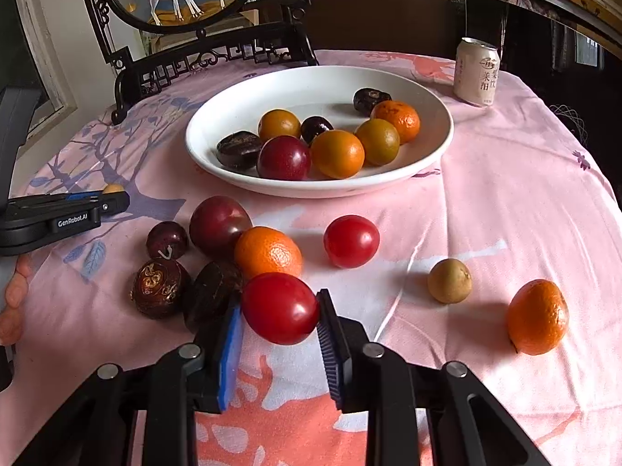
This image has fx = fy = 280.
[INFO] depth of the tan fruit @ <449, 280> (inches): 4.9
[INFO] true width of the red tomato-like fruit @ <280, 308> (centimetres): 3.2
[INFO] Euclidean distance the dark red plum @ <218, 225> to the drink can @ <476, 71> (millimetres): 365
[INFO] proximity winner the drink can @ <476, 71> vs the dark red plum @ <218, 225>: dark red plum
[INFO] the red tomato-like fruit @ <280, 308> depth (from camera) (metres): 0.101
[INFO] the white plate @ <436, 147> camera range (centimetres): 18.1
